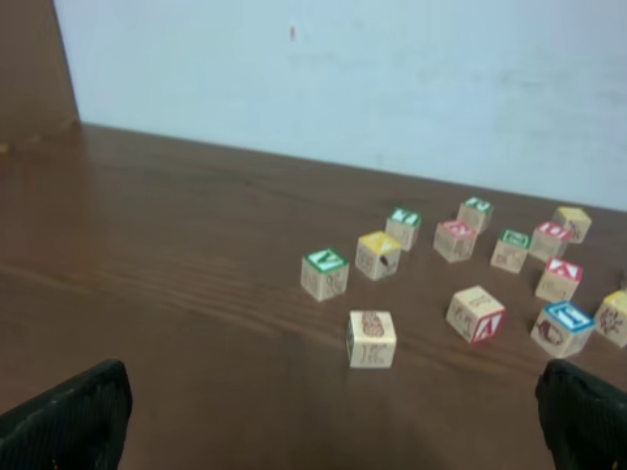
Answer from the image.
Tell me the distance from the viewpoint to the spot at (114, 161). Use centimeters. Around 58.2 cm.
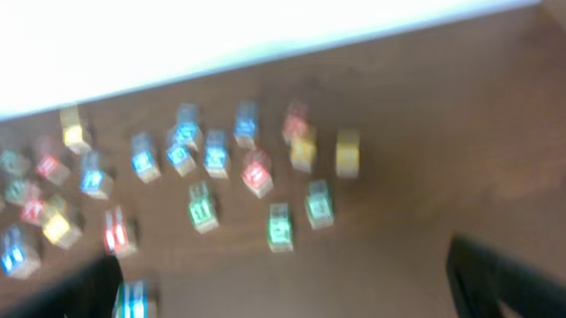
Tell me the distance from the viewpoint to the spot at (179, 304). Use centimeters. Around 40.8 cm.
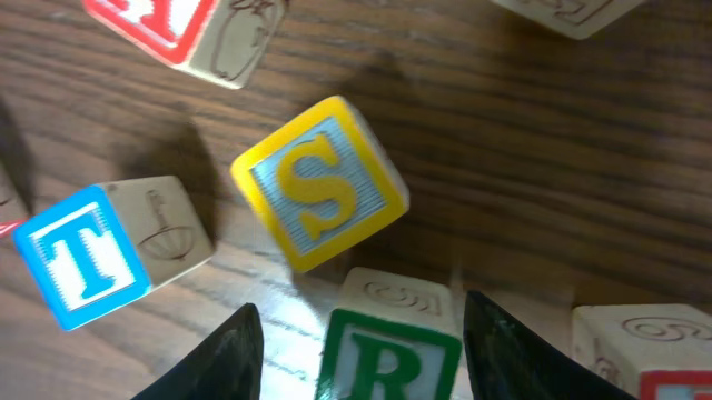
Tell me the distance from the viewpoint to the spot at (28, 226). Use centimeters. Around 9.1 cm.
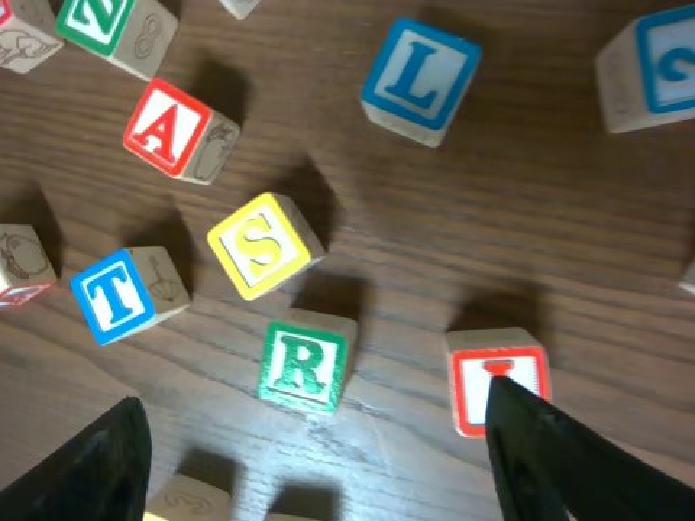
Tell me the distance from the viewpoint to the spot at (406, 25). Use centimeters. Around 15.6 cm.
